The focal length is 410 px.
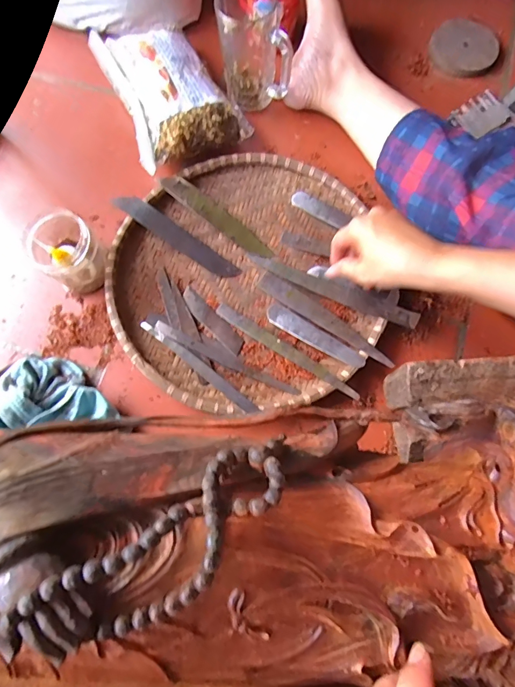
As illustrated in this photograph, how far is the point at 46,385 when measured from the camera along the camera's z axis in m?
0.46

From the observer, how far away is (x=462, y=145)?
1.481ft

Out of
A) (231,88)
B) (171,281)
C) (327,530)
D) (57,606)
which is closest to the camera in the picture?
(57,606)

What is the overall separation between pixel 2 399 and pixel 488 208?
0.54 m

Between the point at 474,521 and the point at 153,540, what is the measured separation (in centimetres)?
19.7

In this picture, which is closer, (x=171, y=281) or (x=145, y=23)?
(x=171, y=281)

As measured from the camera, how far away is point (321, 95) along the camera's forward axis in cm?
56.2

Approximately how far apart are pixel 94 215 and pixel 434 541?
54.1 cm

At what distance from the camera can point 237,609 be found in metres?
0.22

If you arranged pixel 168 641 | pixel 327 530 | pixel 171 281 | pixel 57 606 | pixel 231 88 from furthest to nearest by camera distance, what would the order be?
pixel 231 88
pixel 171 281
pixel 327 530
pixel 168 641
pixel 57 606

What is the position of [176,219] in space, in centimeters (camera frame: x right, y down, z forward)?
(-10.8, -16.7, 54.8)

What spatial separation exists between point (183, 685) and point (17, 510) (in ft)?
0.41

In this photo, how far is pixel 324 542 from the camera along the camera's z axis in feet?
0.79

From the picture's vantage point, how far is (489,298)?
34.4 cm

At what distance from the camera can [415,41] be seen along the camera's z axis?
626 millimetres

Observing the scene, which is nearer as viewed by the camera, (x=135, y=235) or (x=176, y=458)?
(x=176, y=458)

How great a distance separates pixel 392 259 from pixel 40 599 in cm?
35.0

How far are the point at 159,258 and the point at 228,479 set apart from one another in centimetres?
36.5

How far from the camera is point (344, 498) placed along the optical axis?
0.25 m

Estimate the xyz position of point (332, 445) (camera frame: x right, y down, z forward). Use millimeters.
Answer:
(49, 66, 267)

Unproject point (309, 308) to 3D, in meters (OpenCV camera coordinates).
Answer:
(0.062, -0.042, 0.493)

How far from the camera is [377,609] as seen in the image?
227mm
